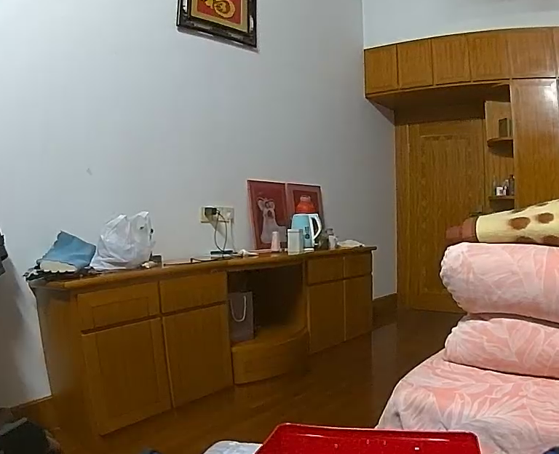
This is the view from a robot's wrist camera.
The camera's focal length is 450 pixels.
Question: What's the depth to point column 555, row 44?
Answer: 2849 millimeters.

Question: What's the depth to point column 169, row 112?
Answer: 2413 millimeters.

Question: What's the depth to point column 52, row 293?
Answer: 1664 millimeters.

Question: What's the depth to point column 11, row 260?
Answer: 1721 millimeters.

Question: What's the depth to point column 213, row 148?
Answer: 2645 millimeters.

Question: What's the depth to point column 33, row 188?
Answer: 1817 millimeters.

